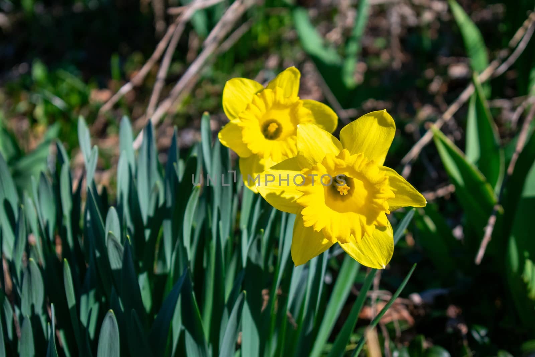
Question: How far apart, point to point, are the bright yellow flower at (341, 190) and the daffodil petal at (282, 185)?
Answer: Just about 4.5 cm.

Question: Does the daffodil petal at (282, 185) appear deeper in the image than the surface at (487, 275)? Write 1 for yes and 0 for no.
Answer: 0

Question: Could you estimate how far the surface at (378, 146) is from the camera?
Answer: Looks like 32.5 cm.

